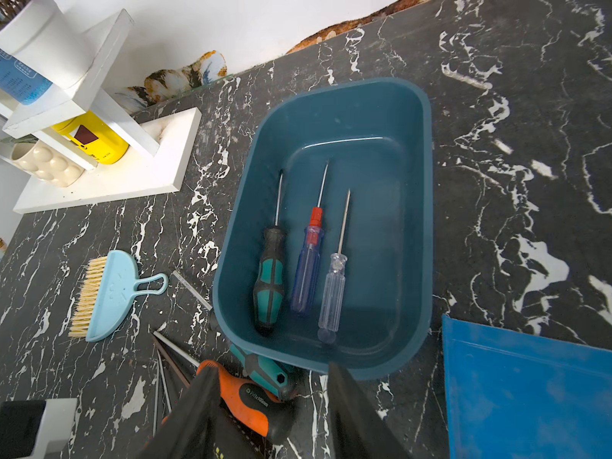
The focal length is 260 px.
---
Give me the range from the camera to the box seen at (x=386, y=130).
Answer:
The box seen at (x=386, y=130) sits about 29.7 cm away.
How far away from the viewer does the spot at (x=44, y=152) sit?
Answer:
The camera is 41.1 cm from the spot at (x=44, y=152).
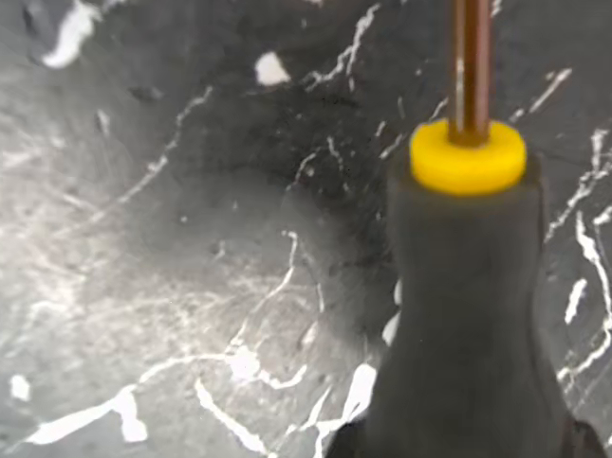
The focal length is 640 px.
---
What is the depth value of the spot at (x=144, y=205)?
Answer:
Roughly 13.0 cm.
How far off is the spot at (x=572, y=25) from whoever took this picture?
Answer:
Its depth is about 12.6 cm.
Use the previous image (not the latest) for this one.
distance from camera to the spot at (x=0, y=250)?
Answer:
Looks like 51.8 cm.
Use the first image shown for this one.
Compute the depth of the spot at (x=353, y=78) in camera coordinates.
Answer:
Roughly 37.1 cm from the viewpoint.
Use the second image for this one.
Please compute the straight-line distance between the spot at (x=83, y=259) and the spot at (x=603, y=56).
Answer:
roughly 11.1 cm
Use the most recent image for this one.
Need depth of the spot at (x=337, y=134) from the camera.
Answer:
It's about 12.9 cm away.
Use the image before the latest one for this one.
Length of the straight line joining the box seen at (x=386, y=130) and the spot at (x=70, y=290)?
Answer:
50.7 cm or so.
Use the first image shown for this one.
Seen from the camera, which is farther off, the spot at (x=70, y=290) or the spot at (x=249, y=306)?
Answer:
The spot at (x=70, y=290) is further away.
